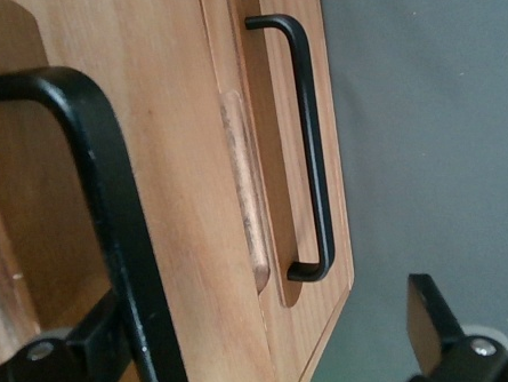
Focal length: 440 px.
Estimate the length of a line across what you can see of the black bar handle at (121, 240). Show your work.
True span ~ 9.2 cm
Edges: (33, 70), (178, 348)
Apparent span = sqrt((178 - 33)**2 + (348 - 70)**2) = 314 px
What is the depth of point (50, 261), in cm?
13.0
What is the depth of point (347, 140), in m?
0.395
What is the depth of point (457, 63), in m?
0.338
